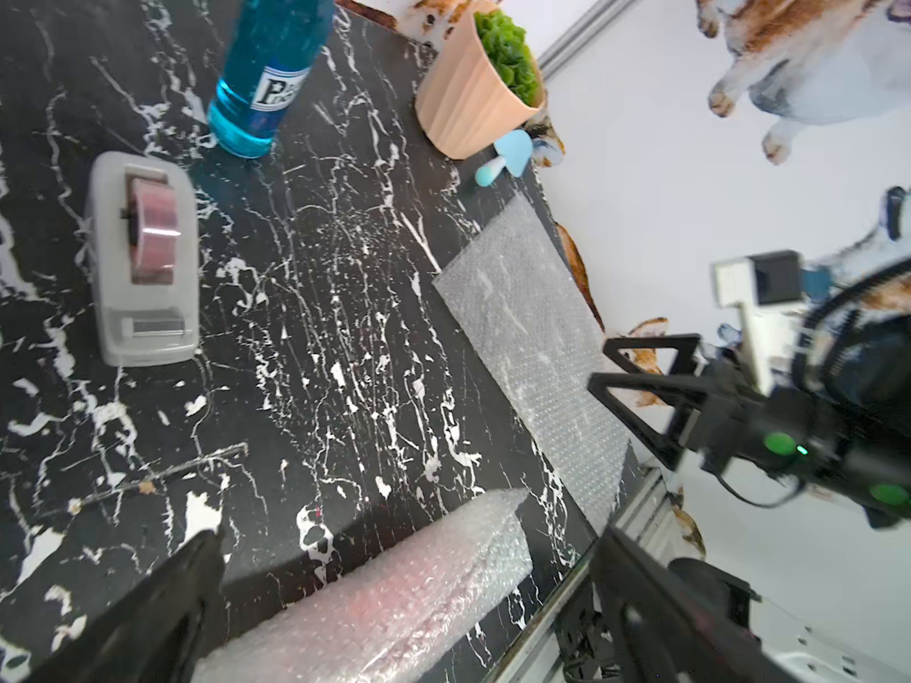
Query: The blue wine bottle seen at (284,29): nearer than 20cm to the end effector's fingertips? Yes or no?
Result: no
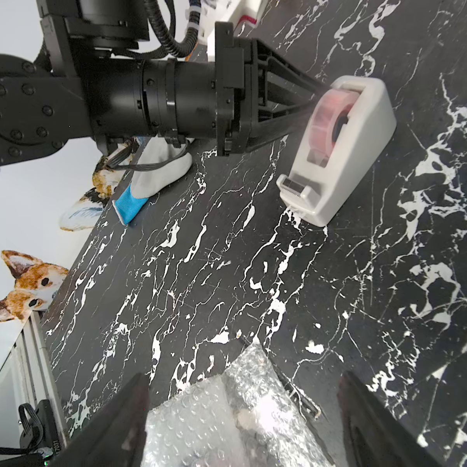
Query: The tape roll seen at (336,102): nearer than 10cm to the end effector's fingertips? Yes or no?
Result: no
